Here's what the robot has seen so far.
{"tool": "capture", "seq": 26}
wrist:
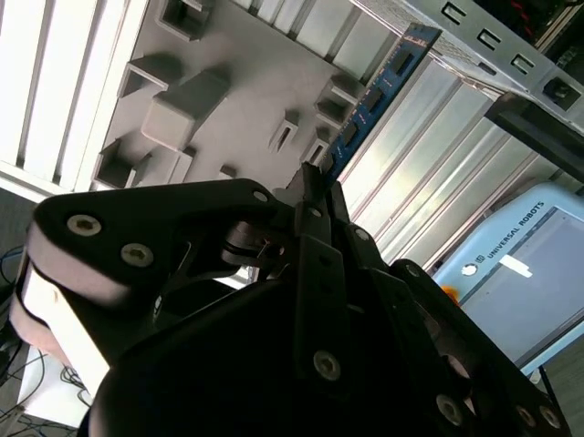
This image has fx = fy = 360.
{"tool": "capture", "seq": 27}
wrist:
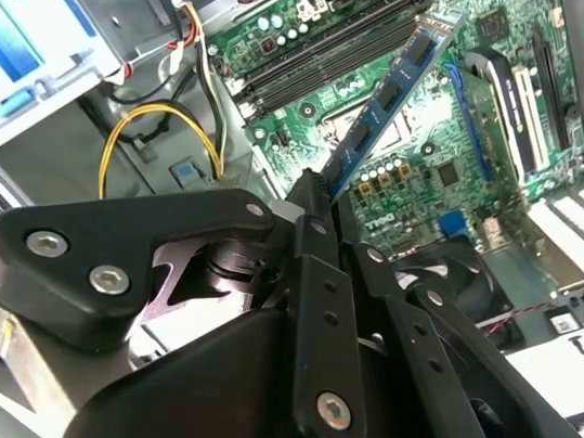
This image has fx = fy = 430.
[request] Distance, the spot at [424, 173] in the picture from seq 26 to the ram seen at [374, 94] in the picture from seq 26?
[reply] 26.8 centimeters
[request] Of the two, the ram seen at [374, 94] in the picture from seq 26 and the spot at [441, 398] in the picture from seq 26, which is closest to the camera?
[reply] The spot at [441, 398] in the picture from seq 26
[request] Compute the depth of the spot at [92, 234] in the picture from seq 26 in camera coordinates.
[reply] 7.5 centimeters
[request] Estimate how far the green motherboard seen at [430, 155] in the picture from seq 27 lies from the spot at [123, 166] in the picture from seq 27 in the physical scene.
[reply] 25.8 centimeters
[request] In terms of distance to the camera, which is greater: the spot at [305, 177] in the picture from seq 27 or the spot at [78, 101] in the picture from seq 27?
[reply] The spot at [78, 101] in the picture from seq 27
